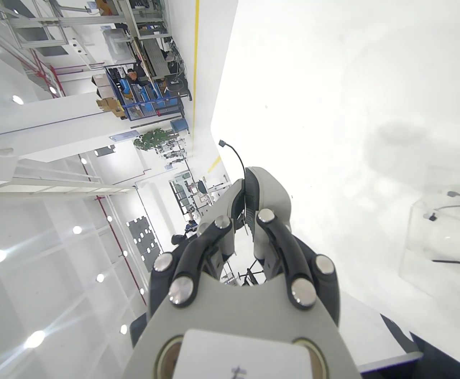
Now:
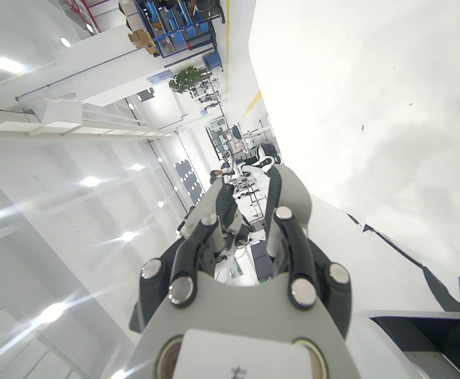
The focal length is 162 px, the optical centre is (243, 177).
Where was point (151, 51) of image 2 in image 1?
[118, 114]
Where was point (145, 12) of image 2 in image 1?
[118, 85]
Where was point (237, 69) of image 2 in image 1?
[202, 133]
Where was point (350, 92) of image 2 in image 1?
[280, 173]
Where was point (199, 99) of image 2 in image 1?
[164, 155]
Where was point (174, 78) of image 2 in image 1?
[139, 137]
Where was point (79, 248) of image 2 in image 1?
out of view
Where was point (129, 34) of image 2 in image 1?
[97, 100]
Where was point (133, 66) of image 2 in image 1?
[96, 125]
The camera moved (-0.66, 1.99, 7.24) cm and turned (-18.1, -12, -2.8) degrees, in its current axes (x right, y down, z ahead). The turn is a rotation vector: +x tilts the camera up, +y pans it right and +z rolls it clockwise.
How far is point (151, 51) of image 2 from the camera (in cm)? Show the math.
In image 1: (118, 114)
Lens distortion: small
Without the rotation = (118, 114) rotated by (18.1, 12, 2.8) degrees = (152, 53)
Parallax in y = 53 - 51 = 2 px, too small to triangulate
Depth ≈ 373.7 cm
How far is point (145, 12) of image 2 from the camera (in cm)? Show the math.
In image 1: (118, 85)
Lens distortion: small
Without the rotation = (118, 85) rotated by (18.1, 12, 2.8) degrees = (147, 15)
Parallax in y = 15 - 12 = 3 px, too small to triangulate
Depth ≈ 329.3 cm
